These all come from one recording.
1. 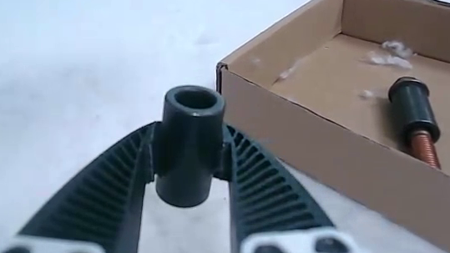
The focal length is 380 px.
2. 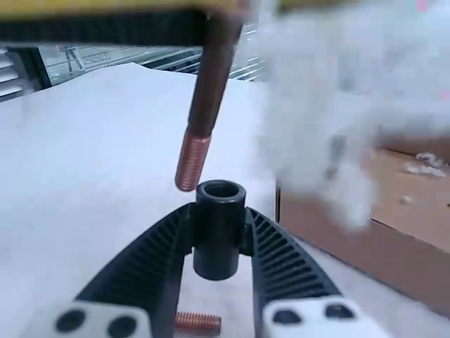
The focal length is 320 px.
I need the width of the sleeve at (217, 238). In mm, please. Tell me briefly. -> 20 millimeters wide.
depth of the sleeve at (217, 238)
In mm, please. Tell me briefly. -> Maybe 123 millimeters.
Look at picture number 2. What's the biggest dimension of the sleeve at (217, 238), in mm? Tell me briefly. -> It's about 41 millimeters long.
